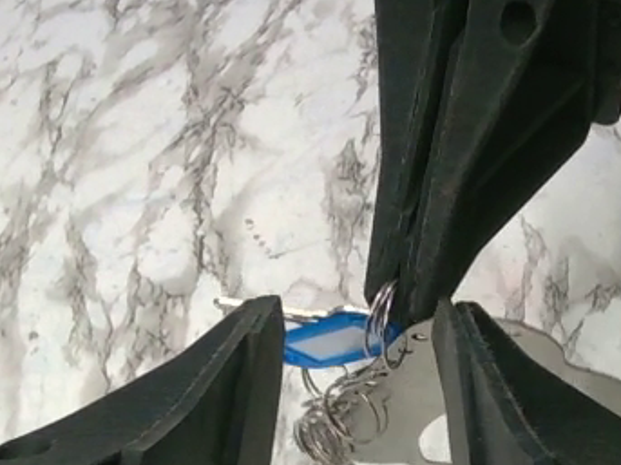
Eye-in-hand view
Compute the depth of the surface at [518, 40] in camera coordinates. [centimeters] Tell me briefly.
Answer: Estimated at 14.8 centimeters.
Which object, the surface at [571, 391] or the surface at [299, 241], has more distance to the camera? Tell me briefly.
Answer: The surface at [299, 241] is further.
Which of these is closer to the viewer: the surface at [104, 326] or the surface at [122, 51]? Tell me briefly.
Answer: The surface at [104, 326], by the look of it.
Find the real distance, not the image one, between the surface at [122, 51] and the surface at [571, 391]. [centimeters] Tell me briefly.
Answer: They're about 64.8 centimeters apart.
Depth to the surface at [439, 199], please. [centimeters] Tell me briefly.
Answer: Close to 16.6 centimeters.
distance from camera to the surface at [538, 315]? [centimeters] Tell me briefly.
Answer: Roughly 41.1 centimeters from the viewpoint.
